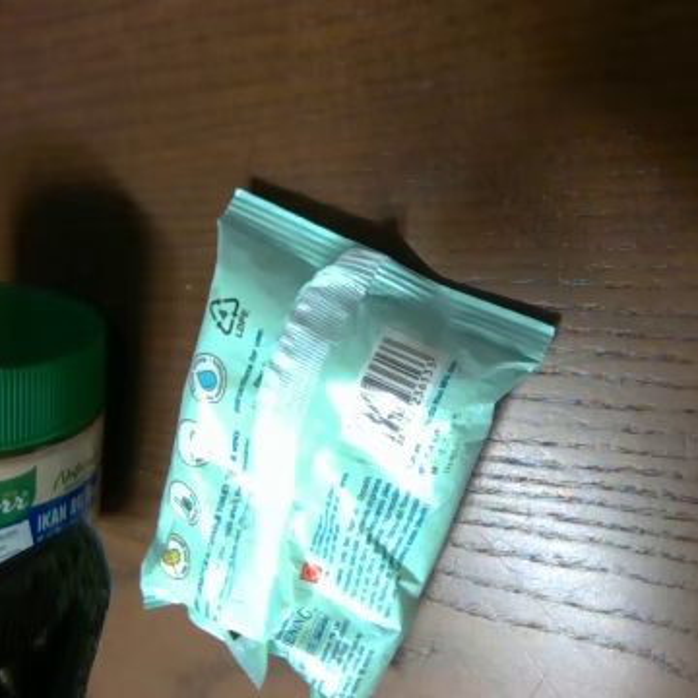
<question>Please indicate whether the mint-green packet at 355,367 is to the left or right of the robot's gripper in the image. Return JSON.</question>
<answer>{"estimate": "left"}</answer>
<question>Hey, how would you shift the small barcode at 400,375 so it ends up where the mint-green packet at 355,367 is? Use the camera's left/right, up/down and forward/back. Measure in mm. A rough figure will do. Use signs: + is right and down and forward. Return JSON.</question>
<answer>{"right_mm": -10, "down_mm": -2, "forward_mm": 2}</answer>
